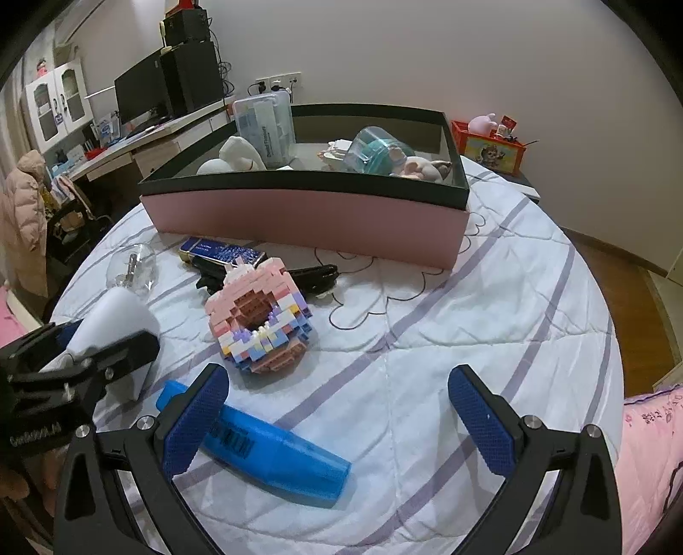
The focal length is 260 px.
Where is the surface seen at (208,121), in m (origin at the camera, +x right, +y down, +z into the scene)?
(-0.589, -0.787, 0.924)

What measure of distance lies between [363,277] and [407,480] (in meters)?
0.117

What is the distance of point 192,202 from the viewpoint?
18.2 cm

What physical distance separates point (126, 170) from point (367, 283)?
2474 mm

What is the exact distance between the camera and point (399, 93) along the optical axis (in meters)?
0.952

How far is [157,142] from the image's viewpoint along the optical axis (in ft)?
2.539

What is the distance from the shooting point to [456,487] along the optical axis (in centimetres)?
8.1

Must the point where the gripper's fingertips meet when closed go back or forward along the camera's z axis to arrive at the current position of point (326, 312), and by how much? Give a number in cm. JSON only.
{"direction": "forward", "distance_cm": 1.9}

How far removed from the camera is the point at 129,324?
0.109m

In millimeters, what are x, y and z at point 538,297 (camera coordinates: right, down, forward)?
(135, 4, 139)

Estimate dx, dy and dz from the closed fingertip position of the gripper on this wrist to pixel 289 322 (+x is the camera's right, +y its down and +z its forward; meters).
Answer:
(-0.022, -0.022, -0.011)

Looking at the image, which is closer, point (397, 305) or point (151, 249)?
point (397, 305)

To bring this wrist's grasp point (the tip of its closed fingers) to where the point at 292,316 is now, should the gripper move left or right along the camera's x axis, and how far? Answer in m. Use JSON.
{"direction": "left", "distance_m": 0.021}

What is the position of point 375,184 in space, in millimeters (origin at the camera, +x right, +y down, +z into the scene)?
(21, -60, 137)

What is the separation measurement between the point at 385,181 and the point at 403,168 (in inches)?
1.81

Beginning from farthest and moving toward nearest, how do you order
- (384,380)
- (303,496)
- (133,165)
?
1. (133,165)
2. (384,380)
3. (303,496)

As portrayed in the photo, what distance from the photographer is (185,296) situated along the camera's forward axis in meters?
0.164

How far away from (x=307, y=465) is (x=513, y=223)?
0.238m

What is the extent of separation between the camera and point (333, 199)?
150 mm

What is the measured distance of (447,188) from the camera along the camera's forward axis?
0.411 feet

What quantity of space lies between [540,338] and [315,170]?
167 mm

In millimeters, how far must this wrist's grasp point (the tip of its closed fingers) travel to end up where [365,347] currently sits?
16

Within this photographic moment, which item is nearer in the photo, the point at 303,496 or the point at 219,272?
the point at 303,496

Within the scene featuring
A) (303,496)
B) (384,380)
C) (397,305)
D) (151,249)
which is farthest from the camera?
(151,249)

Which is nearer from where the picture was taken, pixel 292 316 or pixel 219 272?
pixel 292 316

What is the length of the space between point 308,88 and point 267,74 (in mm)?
239

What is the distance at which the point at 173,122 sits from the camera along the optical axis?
0.771 meters
